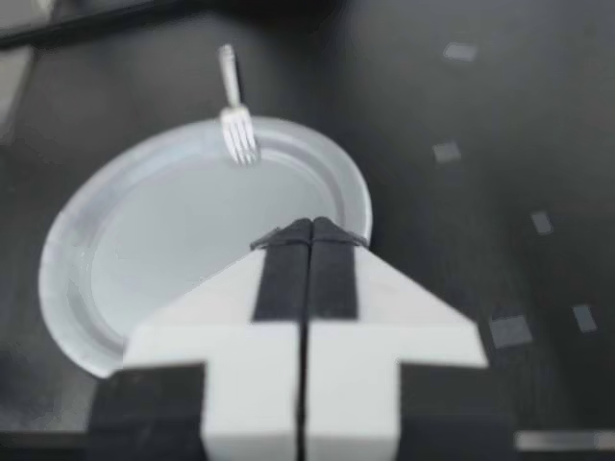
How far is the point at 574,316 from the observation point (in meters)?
0.370

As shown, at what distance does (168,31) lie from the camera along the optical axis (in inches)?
28.33

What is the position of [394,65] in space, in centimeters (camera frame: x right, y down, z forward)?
(8.4, -16.3, 57.4)

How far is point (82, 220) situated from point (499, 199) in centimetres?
32.4

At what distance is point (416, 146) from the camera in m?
0.497

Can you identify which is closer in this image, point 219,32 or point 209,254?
point 209,254

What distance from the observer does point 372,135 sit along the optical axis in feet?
1.700

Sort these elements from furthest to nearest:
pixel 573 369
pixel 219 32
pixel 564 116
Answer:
1. pixel 219 32
2. pixel 564 116
3. pixel 573 369

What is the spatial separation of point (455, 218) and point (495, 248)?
0.128 ft

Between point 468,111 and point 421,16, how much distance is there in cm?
16.0

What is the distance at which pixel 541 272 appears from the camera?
39.5cm

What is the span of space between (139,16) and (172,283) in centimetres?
44.5

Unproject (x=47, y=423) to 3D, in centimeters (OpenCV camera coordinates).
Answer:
(-16.9, 12.2, 40.3)

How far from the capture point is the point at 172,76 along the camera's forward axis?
66.3 centimetres

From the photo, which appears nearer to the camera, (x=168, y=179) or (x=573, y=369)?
(x=573, y=369)

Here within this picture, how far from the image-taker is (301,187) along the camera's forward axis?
482 mm

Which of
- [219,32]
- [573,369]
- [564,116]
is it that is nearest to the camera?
[573,369]

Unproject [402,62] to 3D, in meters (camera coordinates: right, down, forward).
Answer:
(0.092, -0.166, 0.575)

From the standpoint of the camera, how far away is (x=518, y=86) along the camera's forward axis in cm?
51.5

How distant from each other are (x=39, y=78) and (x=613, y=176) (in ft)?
2.046

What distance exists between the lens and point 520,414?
33.8 centimetres

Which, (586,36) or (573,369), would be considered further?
(586,36)

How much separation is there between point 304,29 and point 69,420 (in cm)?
45.2
